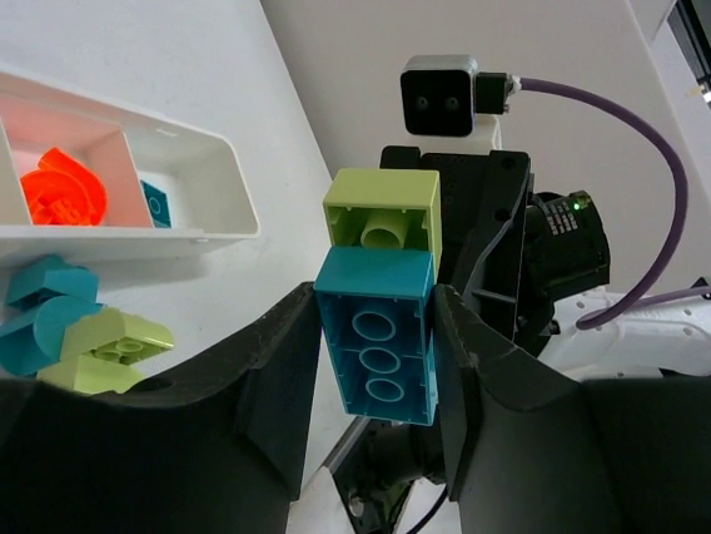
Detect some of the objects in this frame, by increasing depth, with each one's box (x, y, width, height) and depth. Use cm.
- orange plastic toy part: [21, 170, 70, 56], 28.6 cm
- orange plastic toy part: [39, 148, 69, 78], 29.3 cm
- white divided box: [0, 65, 259, 202], 44.1 cm

